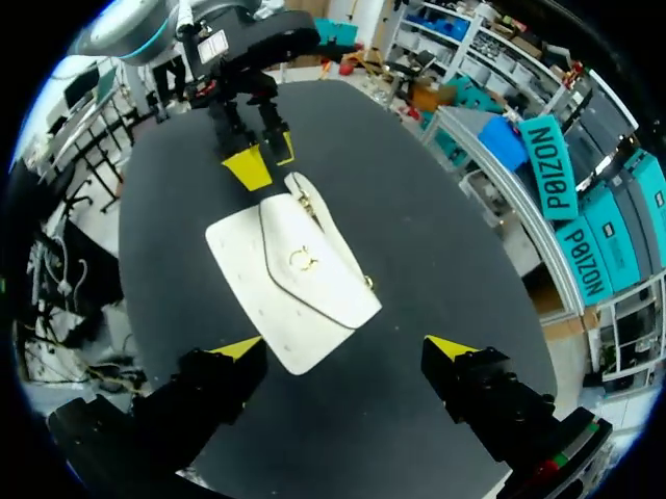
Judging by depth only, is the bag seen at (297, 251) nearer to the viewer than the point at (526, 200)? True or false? true
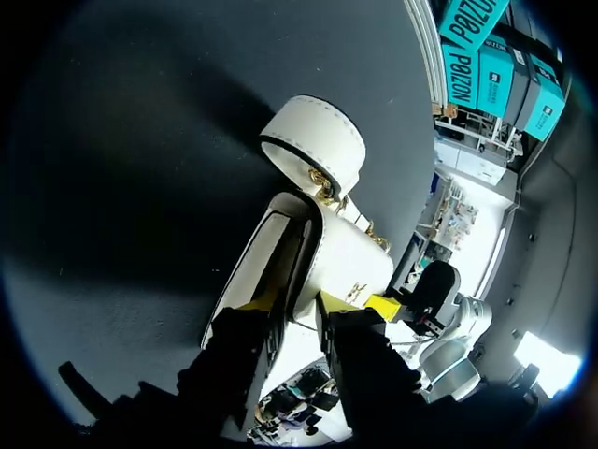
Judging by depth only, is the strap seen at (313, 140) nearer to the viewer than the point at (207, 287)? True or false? true
